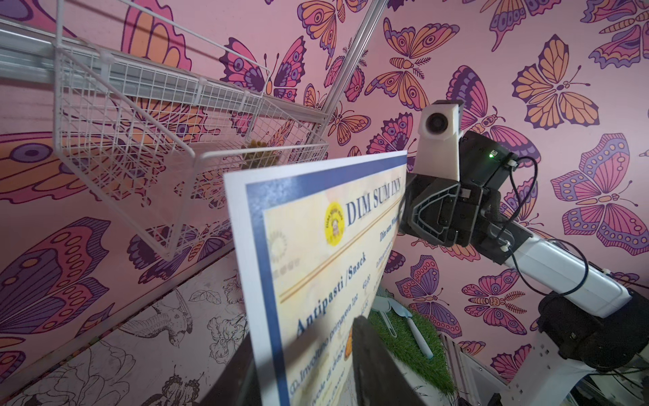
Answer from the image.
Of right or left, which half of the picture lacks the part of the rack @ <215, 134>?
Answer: Right.
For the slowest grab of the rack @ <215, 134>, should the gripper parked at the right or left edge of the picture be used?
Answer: Right.
